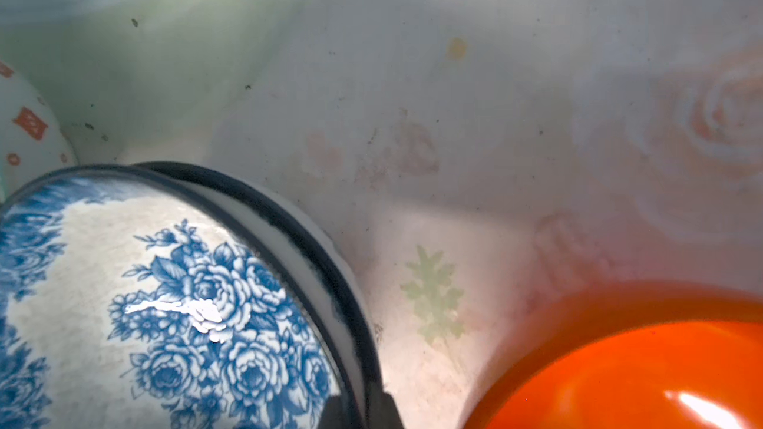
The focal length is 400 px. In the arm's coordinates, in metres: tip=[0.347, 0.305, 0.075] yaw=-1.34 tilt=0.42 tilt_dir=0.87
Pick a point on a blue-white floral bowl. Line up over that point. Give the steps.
Blue-white floral bowl: at (152, 373)
Where the gripper would land: (391, 302)
Offset right in the image ≈ -0.074 m
Offset up in the image ≈ -0.014 m
Image right, in the arm's axes = (cos(yaw), sin(yaw)) = (cos(-1.34), sin(-1.34)) = (0.229, -0.973)
Image up, in the arm's axes = (-sin(yaw), cos(yaw)) = (0.973, 0.229)
Move = offset right × image right + offset up × image up = -0.074 × (0.229, -0.973) + (-0.014) × (0.973, 0.229) = (-0.031, 0.069) m
Target = tip + move = (0.347, 0.305) + (-0.031, 0.069) = (0.316, 0.374) m
Distance to move = √((-0.031)² + 0.069²) = 0.076 m
Lined up before the move (within 0.02 m)? 0.076 ≥ 0.02, so no
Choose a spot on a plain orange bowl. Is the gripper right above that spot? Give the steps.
Plain orange bowl: at (675, 402)
Where the gripper would land: (391, 302)
Offset right in the image ≈ 0.088 m
Offset up in the image ≈ -0.014 m
Image right, in the arm's axes = (cos(yaw), sin(yaw)) = (cos(-1.34), sin(-1.34)) = (0.229, -0.973)
Image up, in the arm's axes = (-sin(yaw), cos(yaw)) = (0.973, 0.229)
Move = offset right × image right + offset up × image up = 0.088 × (0.229, -0.973) + (-0.014) × (0.973, 0.229) = (0.007, -0.089) m
Target = tip + move = (0.347, 0.305) + (0.007, -0.089) = (0.354, 0.216) m
Distance to move = √(0.007² + (-0.089)²) = 0.089 m
Lined up (within 0.02 m)? 0.089 ≥ 0.02, so no
